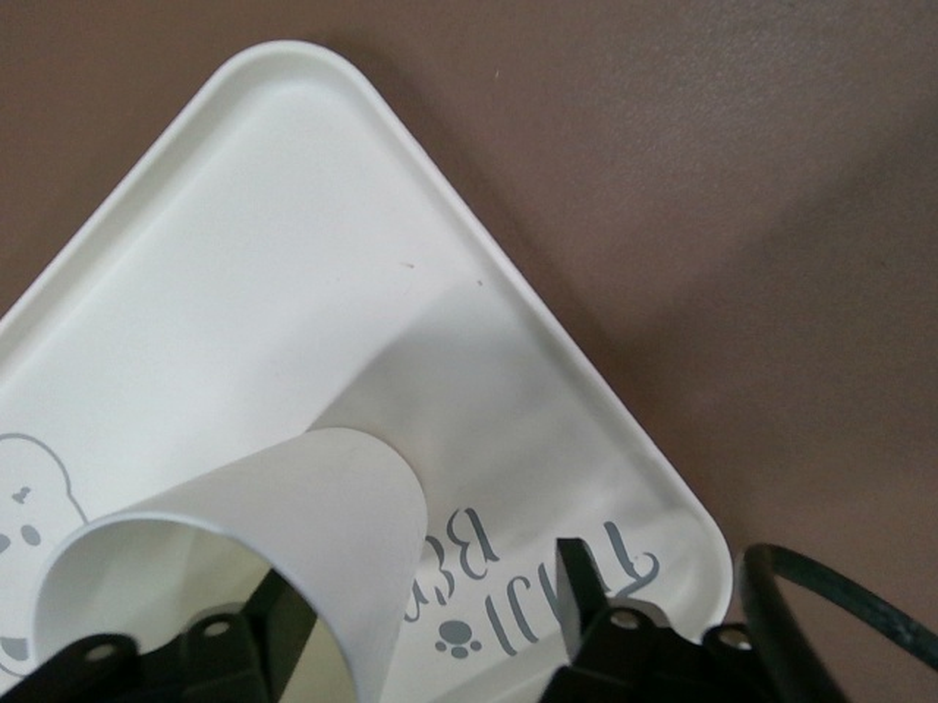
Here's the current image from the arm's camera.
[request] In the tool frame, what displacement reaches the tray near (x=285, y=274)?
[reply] left by 4.9 centimeters, up by 8.3 centimeters, forward by 2.9 centimeters
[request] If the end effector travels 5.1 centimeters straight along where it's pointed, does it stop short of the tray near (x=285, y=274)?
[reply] no
